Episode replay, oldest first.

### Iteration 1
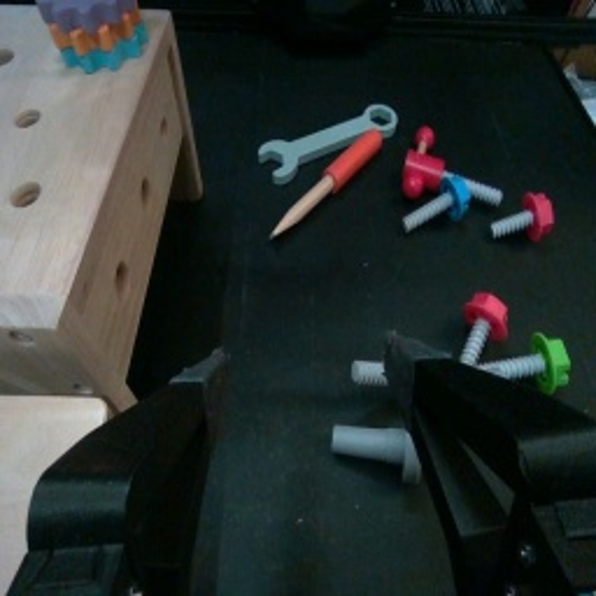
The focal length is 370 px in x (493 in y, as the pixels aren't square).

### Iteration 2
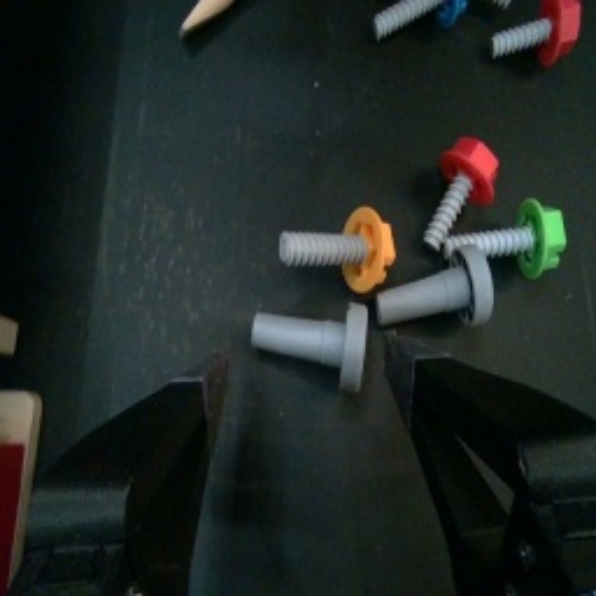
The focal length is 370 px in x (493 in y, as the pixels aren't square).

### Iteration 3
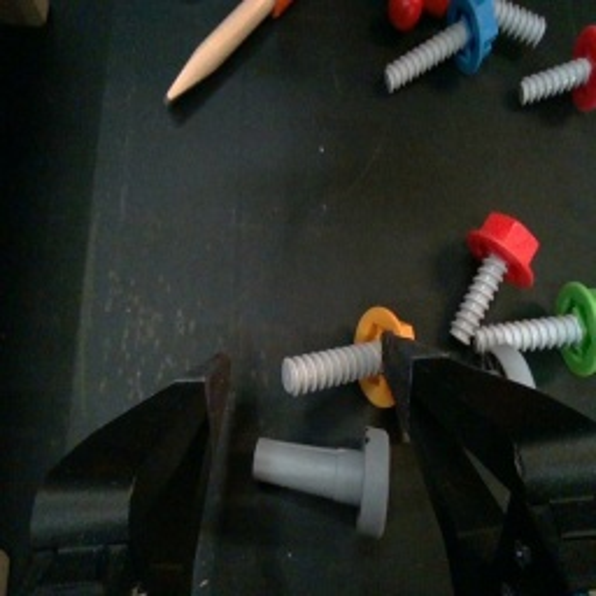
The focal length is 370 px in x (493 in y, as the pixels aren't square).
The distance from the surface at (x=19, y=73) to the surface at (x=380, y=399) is 237 millimeters.
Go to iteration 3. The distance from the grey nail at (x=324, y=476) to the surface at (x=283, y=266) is 81 millimeters.
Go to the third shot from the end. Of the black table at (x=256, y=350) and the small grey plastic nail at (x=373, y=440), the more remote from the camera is the black table.
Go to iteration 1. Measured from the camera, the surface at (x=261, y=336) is 295 millimeters away.
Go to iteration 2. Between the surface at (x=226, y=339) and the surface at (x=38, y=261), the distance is 106 millimeters.
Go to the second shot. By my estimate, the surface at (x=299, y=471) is 189 millimeters from the camera.
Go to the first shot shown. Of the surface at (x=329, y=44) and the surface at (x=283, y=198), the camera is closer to the surface at (x=283, y=198).
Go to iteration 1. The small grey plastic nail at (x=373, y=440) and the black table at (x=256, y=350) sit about 104 millimeters from each other.
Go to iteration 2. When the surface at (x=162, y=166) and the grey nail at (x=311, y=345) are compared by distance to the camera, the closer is the grey nail at (x=311, y=345).
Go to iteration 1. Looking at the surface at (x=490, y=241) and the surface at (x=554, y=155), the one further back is the surface at (x=554, y=155).
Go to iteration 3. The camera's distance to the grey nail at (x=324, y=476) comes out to 155 millimeters.
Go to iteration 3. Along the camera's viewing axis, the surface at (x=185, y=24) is 219 millimeters out.
